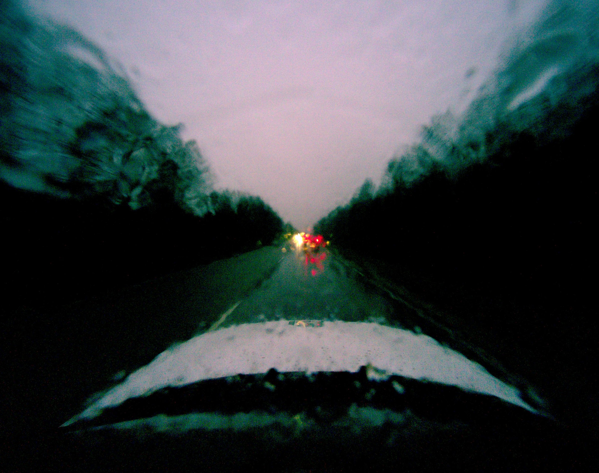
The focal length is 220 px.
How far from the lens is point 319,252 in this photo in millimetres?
22337

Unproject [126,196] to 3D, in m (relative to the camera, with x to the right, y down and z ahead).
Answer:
(-10.42, -2.27, 13.18)

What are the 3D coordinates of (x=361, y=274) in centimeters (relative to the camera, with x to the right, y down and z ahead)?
(231, 152, 890)

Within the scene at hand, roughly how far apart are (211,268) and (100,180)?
7572mm

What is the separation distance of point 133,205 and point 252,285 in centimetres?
1247

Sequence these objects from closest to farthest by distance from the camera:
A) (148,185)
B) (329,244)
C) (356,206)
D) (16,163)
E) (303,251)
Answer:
1. (16,163)
2. (148,185)
3. (303,251)
4. (329,244)
5. (356,206)

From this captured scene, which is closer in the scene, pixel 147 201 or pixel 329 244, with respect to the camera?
pixel 147 201

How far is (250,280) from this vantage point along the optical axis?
25.5 ft

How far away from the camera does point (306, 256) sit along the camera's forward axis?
73.9 feet

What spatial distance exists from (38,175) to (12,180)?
7.08ft

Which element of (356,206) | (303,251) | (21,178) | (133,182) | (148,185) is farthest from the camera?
(356,206)

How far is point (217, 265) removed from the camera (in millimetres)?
12273

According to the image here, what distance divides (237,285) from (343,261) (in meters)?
7.54

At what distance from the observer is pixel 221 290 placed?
652cm

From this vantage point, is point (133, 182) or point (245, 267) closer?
point (245, 267)

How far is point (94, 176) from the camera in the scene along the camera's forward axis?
11.3 meters

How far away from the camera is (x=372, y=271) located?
9662 mm

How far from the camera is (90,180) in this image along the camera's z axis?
12636 mm

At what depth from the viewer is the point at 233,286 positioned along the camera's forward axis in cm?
689

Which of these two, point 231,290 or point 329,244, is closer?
point 231,290

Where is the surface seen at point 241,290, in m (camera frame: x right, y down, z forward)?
(-1.83, 1.62, 6.59)

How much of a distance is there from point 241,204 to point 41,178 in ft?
109

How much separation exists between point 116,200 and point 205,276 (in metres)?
8.88
